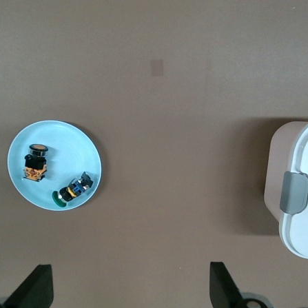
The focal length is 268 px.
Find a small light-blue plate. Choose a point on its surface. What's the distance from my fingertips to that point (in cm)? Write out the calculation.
Where the fingertips would meet: pixel (132, 269), depth ~ 16.4 cm
Small light-blue plate: pixel (23, 190), depth ~ 54.6 cm
Ahead = object depth - fingertip depth = 54.6 - 16.4 = 38.2 cm
Right of the fingertips ~ -24.8 cm
Down from the fingertips ~ -1.8 cm
Straight-line distance = sqrt(ahead**2 + right**2 + down**2) = sqrt(38.2**2 + (-24.8)**2 + (-1.8)**2) = 45.6 cm
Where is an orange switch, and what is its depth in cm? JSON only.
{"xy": [34, 166], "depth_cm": 51.2}
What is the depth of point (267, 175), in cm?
53.9
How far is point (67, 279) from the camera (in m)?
0.62
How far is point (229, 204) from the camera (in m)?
0.57
